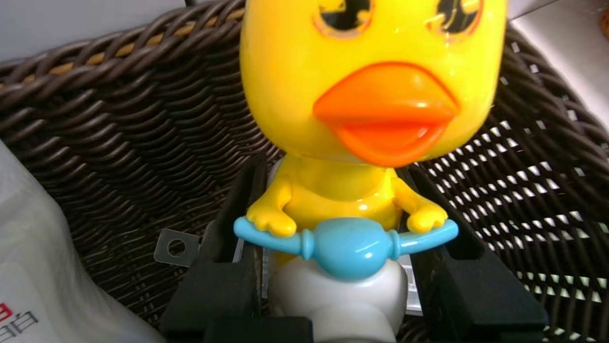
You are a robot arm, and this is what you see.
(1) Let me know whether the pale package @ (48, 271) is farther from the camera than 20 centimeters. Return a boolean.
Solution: false
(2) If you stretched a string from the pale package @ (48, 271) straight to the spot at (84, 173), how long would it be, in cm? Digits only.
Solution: 5.5
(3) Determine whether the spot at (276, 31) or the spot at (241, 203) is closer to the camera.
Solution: spot at (276, 31)
